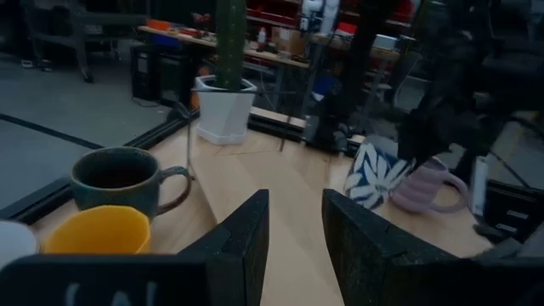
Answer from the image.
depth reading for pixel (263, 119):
83 cm
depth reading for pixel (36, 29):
312 cm
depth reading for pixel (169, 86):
290 cm
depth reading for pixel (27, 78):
291 cm
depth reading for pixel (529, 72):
30 cm
